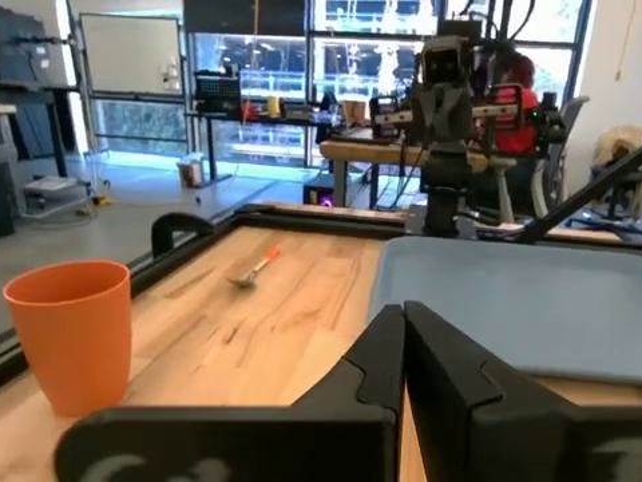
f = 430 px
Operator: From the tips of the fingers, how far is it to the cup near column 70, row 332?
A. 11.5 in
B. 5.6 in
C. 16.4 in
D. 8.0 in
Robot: A. 11.5 in
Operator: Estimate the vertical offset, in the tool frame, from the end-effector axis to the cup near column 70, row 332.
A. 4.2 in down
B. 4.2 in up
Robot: A. 4.2 in down
